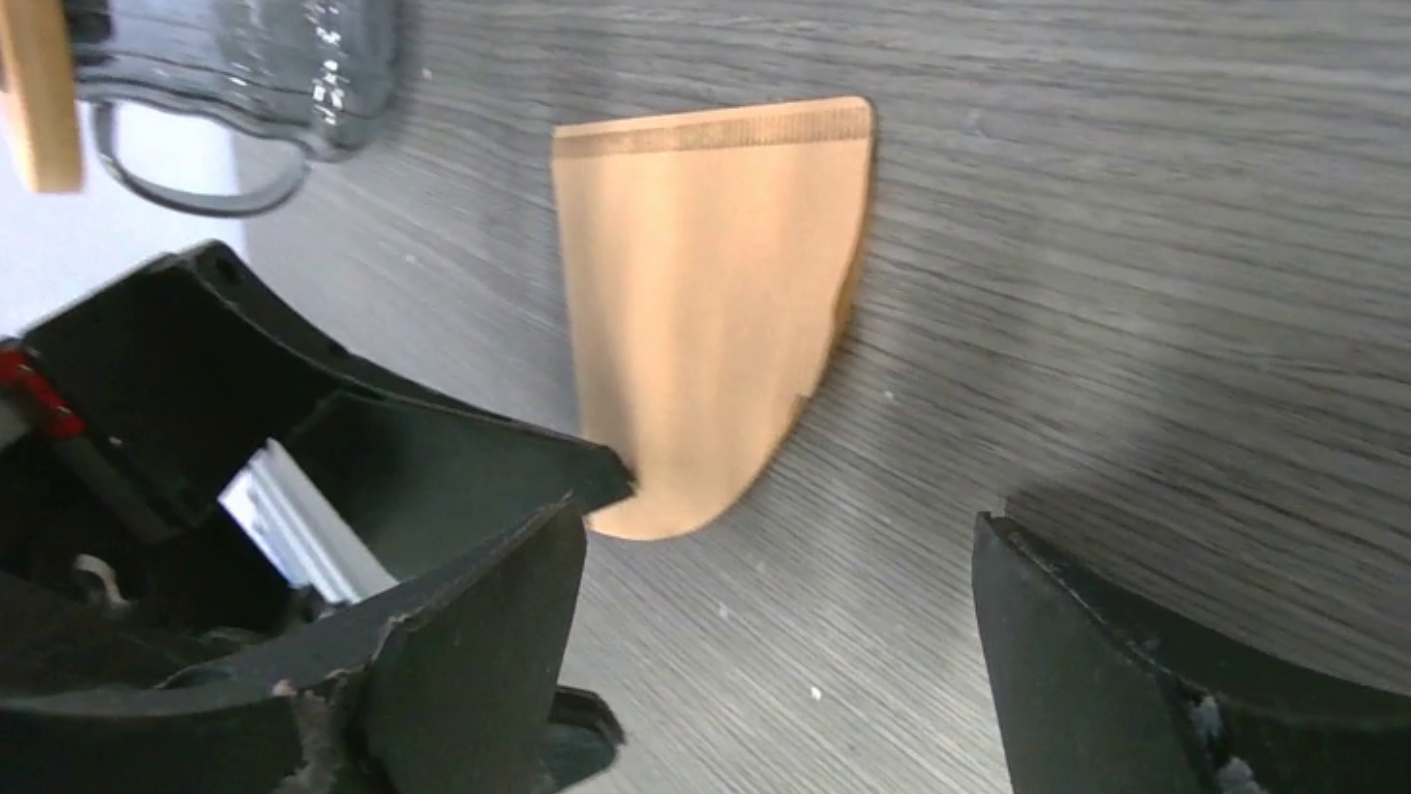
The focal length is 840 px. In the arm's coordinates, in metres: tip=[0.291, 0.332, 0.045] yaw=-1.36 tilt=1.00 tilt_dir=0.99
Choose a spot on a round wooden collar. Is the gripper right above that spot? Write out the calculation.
Round wooden collar: at (18, 59)
Going straight down, the gripper lands at: (886, 494)
Offset right in the picture ≈ -0.196 m
Offset up in the picture ≈ 0.092 m
Picture right, in the arm's axes = (cos(yaw), sin(yaw)) = (cos(-1.36), sin(-1.36)) = (0.209, -0.978)
Picture up, in the arm's axes = (-sin(yaw), cos(yaw)) = (0.978, 0.209)
Move = offset right × picture right + offset up × picture up = -0.196 × (0.209, -0.978) + 0.092 × (0.978, 0.209) = (0.049, 0.211) m
Target = tip + move = (0.291, 0.332) + (0.049, 0.211) = (0.340, 0.543) m
Length of the move = √(0.049² + 0.211²) = 0.217 m
Lined up (within 0.02 m)? 0.217 ≥ 0.02, so no
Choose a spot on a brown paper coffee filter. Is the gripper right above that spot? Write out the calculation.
Brown paper coffee filter: at (715, 200)
Going straight down, the gripper lands at: (886, 494)
Offset right in the picture ≈ -0.049 m
Offset up in the picture ≈ 0.058 m
Picture right, in the arm's axes = (cos(yaw), sin(yaw)) = (cos(-1.36), sin(-1.36)) = (0.209, -0.978)
Picture up, in the arm's axes = (-sin(yaw), cos(yaw)) = (0.978, 0.209)
Move = offset right × picture right + offset up × picture up = -0.049 × (0.209, -0.978) + 0.058 × (0.978, 0.209) = (0.046, 0.060) m
Target = tip + move = (0.291, 0.332) + (0.046, 0.060) = (0.337, 0.392) m
Length of the move = √(0.046² + 0.060²) = 0.076 m
Lined up (within 0.02 m)? 0.076 ≥ 0.02, so no
